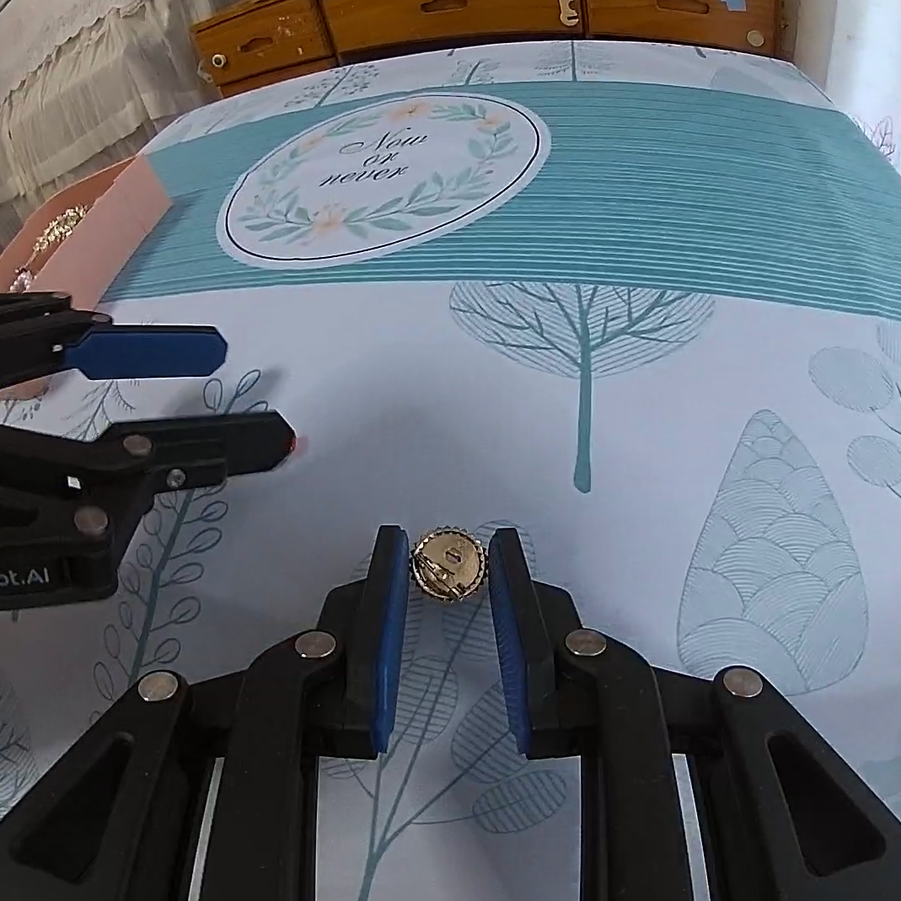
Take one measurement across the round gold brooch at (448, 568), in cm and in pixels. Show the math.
Physical size ≈ 1.9 cm
Edge pixels: (448, 528), (448, 602)
Size in the image = 602 − 528 = 74 px
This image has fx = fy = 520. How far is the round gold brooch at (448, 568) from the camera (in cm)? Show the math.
Distance from the camera = focal length × physical size / size in the image = 520 × 1.9 / 74 = 13.4 cm
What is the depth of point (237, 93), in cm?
96.6
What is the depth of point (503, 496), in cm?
14.8
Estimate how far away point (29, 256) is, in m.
0.303
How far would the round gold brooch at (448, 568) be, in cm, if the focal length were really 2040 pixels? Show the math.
Distance from the camera = focal length × physical size / size in the image = 2040 × 1.9 / 74 = 52.4 cm
